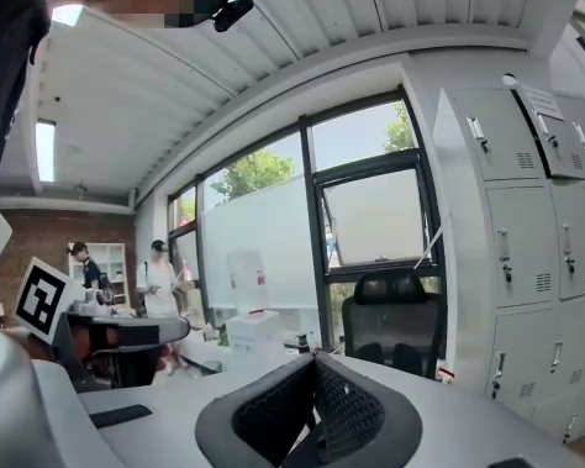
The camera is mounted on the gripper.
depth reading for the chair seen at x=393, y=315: 0.76 m
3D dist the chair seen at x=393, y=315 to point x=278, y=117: 1.91 m
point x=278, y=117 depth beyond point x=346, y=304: 0.79 m
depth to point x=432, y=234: 1.06 m
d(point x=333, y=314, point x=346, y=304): 0.61 m
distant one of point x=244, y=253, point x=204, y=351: Point x=204, y=351
